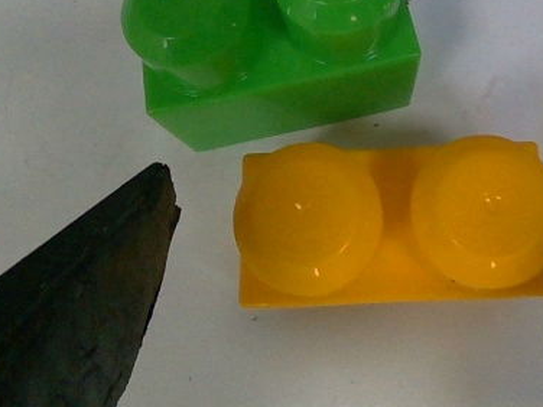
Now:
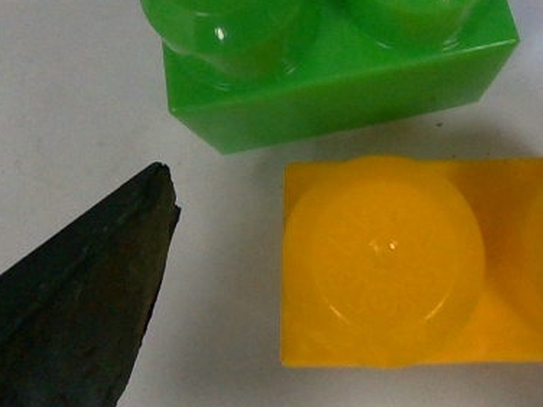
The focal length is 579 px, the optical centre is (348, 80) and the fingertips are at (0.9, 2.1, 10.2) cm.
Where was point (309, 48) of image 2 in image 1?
[256, 62]
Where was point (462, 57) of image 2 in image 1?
[379, 66]
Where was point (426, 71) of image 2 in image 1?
[351, 78]
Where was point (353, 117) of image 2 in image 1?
[301, 119]
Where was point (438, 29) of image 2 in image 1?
[354, 46]
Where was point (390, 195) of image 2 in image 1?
[309, 169]
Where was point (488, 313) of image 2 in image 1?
[393, 261]
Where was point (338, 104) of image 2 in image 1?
[286, 107]
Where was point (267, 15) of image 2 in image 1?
[218, 38]
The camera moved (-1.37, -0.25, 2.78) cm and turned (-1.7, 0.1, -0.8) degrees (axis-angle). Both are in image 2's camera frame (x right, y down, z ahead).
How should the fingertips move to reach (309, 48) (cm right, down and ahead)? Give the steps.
Same point in image 1: (256, 62)
Lens distortion: small
Without the rotation = (256, 62) rotated by (1.7, -0.1, 0.8) degrees = (255, 43)
Parallax in x = 255 - 309 = -54 px
Pixels from centre = 255 - 348 = -93 px
Depth = (focal length · move right - pixels from centre · move ahead) / parallax = (579 · (-1.37) - (-93) · 2.78) / (-54) = (-793.23 - (-258.54)) / (-54) = -534.69 / (-54) = 9.9 cm
Right of the camera = (x - centre x) · depth / focal length = (309 - 348) · 9.9 / 579 = -0.7 cm
Down from the camera = (y - centre y) · depth / focal length = (48 - 80) · 9.9 / 579 = -0.5 cm
From the fingertips = (right, down, depth) - fingertips = (-0.7, -0.5, 9.9) - (0.9, 2.1, 10.2) = (-1.6, -2.6, -0.3) cm
If I closed now, would that point be between the fingertips? no
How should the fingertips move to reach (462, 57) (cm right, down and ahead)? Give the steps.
Same point in image 1: (379, 66)
Lens distortion: small
Without the rotation = (379, 66) rotated by (1.7, -0.1, 0.8) degrees = (378, 49)
Parallax in x = 378 - 462 = -84 px
Pixels from centre = 378 - 348 = 30 px
Depth = (focal length · move right - pixels from centre · move ahead) / parallax = (579 · (-1.37) - 30 · 2.78) / (-84) = (-793.23 - 83.4) / (-84) = -876.63 / (-84) = 10.4 cm
Right of the camera = (x - centre x) · depth / focal length = (462 - 348) · 10.4 / 579 = 2.0 cm
Down from the camera = (y - centre y) · depth / focal length = (57 - 80) · 10.4 / 579 = -0.4 cm
From the fingertips = (right, down, depth) - fingertips = (2.0, -0.4, 10.4) - (0.9, 2.1, 10.2) = (1.1, -2.5, 0.2) cm
If I closed now, would that point be between the fingertips? no
